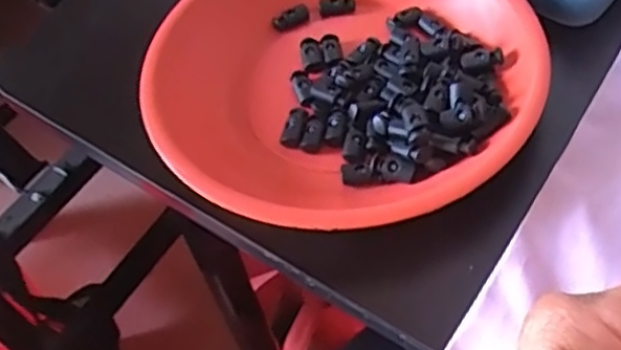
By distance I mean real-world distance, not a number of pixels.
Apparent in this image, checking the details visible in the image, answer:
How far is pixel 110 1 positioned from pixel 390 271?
26.0 centimetres

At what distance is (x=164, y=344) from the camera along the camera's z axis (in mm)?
1145

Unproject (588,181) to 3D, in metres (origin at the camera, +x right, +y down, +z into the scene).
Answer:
(0.126, 0.003, 0.317)

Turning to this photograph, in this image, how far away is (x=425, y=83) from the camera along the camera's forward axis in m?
0.343

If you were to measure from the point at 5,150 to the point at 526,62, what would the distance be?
48.6cm

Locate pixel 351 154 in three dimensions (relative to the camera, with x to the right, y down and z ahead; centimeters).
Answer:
(2.0, -1.0, 34.0)

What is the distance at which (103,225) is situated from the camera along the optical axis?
1.255 m

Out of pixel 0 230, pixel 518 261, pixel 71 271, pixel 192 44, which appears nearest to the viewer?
pixel 518 261

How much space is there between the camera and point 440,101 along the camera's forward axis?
1.078 feet

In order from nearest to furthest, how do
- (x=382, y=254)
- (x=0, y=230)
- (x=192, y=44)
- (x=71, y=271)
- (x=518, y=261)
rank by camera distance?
(x=518, y=261)
(x=382, y=254)
(x=192, y=44)
(x=0, y=230)
(x=71, y=271)

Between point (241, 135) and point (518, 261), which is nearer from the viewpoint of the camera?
point (518, 261)

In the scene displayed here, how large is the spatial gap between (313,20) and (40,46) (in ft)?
0.546

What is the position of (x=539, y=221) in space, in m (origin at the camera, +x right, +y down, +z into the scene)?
(0.100, 0.020, 0.306)

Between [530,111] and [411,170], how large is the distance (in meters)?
0.060

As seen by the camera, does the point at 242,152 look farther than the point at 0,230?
No

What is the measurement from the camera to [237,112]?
1.201 ft

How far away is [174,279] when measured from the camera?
125.8 centimetres

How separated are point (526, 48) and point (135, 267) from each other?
2.017 feet

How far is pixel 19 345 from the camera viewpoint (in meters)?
0.698

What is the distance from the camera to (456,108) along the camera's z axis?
0.322m

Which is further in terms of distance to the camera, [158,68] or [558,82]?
[558,82]

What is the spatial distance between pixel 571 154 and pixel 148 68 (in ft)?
0.688

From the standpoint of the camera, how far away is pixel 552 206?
12.20 inches
